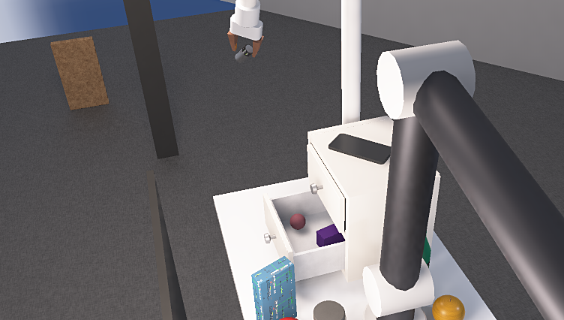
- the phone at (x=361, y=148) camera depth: 1.40 m
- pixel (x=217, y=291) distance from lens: 2.62 m
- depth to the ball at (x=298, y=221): 1.53 m
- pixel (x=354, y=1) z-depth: 1.37 m
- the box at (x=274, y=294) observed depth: 1.25 m
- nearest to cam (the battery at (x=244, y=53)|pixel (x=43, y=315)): The battery at (x=244, y=53)
